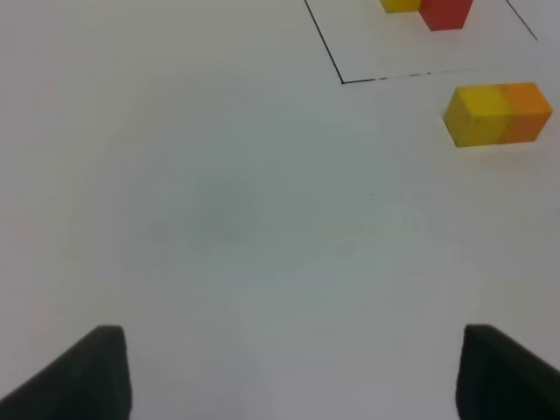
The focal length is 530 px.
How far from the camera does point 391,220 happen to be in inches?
17.12

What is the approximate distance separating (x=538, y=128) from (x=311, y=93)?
208 mm

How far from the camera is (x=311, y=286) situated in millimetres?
397

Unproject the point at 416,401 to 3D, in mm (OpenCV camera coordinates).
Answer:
(89, 127, 350)

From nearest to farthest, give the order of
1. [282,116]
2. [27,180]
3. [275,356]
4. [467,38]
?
[275,356] < [27,180] < [282,116] < [467,38]

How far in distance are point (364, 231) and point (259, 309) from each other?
0.354 feet

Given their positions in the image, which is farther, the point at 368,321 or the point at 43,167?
the point at 43,167

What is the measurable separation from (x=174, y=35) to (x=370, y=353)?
38.5 cm

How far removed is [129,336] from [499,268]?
279 millimetres

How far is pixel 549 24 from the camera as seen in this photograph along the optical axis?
0.600m

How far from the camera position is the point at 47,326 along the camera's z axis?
37.1 centimetres

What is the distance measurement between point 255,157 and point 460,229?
0.183 m

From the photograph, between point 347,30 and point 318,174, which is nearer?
point 318,174

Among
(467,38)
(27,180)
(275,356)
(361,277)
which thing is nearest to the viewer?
(275,356)

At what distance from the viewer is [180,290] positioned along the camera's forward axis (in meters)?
0.391

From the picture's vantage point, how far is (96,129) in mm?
483

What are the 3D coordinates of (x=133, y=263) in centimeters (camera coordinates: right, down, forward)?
(-11.0, 4.3, 40.2)

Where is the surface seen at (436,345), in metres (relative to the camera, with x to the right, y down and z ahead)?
(0.110, 0.096, 0.374)

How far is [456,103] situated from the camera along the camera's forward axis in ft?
1.589

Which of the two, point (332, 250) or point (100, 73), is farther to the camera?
point (100, 73)

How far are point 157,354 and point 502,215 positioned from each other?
29.3 cm

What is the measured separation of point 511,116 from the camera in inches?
18.23

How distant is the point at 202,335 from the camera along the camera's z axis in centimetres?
37.1
